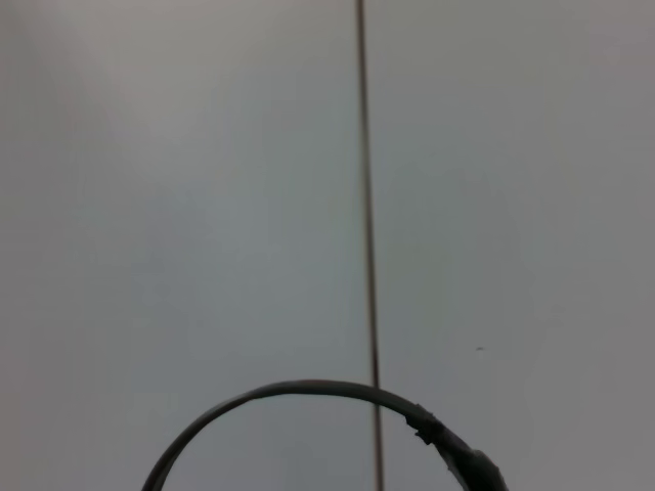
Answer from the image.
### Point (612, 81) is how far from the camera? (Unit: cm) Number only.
42.6

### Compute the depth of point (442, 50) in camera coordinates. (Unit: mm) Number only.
467

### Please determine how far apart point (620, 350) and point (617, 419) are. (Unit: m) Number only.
0.044

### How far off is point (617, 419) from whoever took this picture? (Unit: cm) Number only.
40.1

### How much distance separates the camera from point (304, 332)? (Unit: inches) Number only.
18.9

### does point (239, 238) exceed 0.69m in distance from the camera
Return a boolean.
False

